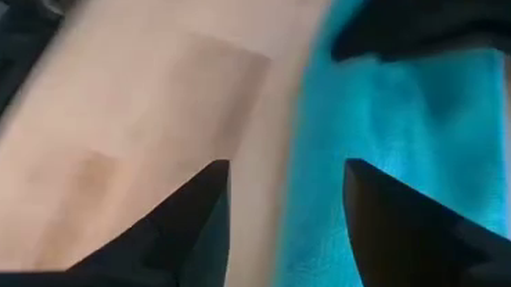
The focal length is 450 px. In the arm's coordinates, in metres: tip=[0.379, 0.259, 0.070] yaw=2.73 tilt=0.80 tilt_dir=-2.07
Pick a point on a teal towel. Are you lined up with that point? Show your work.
Teal towel: pixel (410, 114)
Where the gripper would land if lowered vertically: (256, 230)
Offset right in the picture ≈ 0.068 m
Offset up in the picture ≈ 0.050 m
Picture right, in the arm's axes = (cos(yaw), sin(yaw)) = (cos(2.73), sin(2.73)) = (-0.916, 0.400)
Picture up, in the arm's axes = (-sin(yaw), cos(yaw)) = (-0.400, -0.916)
Move = offset right × picture right + offset up × picture up = 0.068 × (-0.916, 0.400) + 0.050 × (-0.400, -0.916) = (-0.082, -0.019) m
Target = tip + move = (0.379, 0.259) + (-0.082, -0.019) = (0.297, 0.240) m
Distance to move = √((-0.082)² + (-0.019)²) = 0.084 m
Lined up (within 0.02 m)? 0.084 ≥ 0.02, so no
